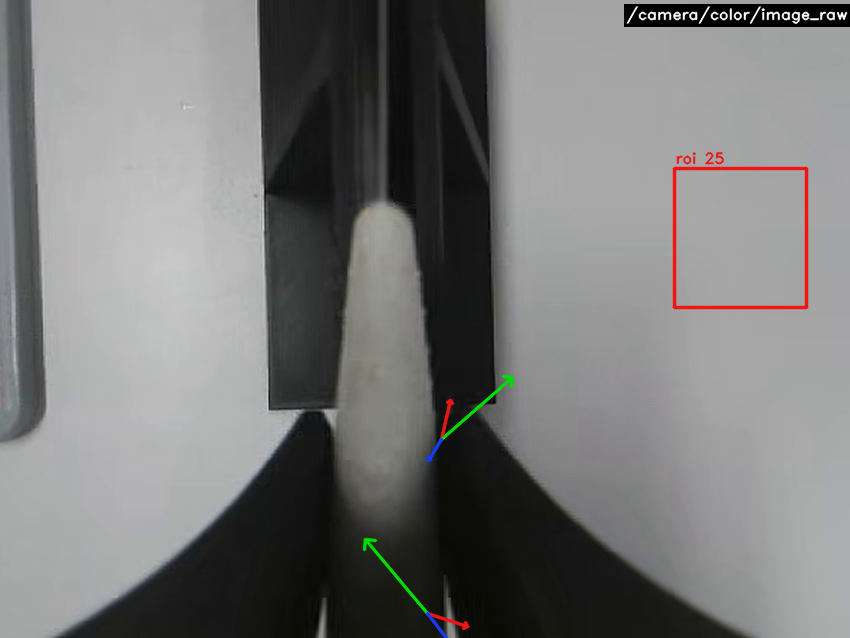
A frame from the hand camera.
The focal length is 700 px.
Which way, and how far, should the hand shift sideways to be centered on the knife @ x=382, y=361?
Left: 0.001 m
